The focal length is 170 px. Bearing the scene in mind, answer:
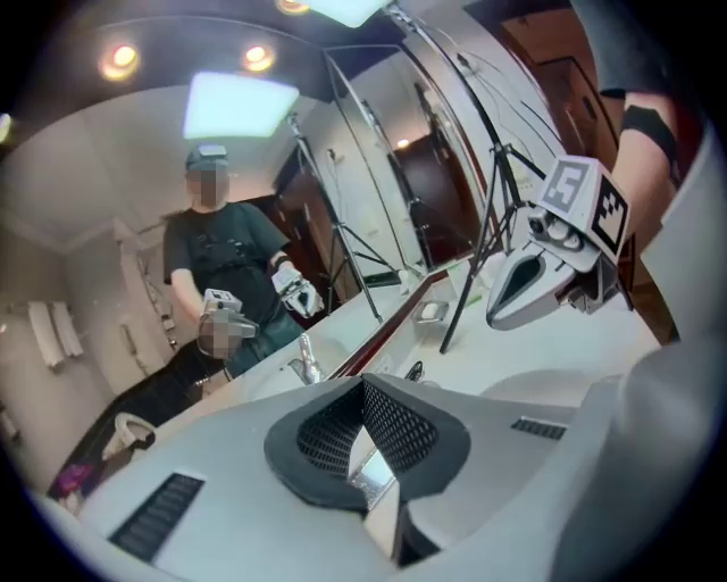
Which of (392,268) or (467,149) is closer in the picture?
(467,149)

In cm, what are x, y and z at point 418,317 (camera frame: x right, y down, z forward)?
(15.0, 7.7, 43.2)

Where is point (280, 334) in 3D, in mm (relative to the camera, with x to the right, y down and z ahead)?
(-389, 222, 759)

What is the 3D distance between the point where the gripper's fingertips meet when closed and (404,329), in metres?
0.324

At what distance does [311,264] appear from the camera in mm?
1701

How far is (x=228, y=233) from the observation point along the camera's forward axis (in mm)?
615

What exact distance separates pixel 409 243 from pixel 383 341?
0.665 metres

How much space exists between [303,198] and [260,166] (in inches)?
20.86

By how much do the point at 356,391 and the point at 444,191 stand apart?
35.40 inches

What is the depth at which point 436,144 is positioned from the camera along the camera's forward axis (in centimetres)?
63.5

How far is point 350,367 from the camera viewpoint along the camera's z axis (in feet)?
0.935

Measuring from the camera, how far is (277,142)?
3.499 ft

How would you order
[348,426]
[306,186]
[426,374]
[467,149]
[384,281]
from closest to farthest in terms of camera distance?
1. [348,426]
2. [426,374]
3. [467,149]
4. [384,281]
5. [306,186]

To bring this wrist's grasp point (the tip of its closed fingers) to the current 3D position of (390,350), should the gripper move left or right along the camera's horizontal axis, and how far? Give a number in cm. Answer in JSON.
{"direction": "right", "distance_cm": 5.6}

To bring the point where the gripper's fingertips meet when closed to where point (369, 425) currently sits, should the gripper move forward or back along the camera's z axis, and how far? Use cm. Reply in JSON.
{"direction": "back", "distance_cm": 1.9}

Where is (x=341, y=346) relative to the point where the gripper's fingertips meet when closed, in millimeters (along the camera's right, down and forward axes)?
(-83, 162, 505)

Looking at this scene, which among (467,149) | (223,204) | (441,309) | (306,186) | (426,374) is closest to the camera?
(426,374)

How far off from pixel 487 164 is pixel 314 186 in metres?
1.366

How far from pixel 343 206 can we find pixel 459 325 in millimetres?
918

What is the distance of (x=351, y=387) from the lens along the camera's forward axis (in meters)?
0.094

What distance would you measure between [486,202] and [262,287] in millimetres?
854

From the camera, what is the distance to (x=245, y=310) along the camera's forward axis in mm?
649

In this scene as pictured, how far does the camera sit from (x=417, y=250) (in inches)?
34.21

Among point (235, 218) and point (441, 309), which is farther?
point (235, 218)

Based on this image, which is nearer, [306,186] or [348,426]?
[348,426]

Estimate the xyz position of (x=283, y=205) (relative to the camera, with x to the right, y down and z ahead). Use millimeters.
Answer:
(-822, -878, 1613)

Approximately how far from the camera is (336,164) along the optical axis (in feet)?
2.995
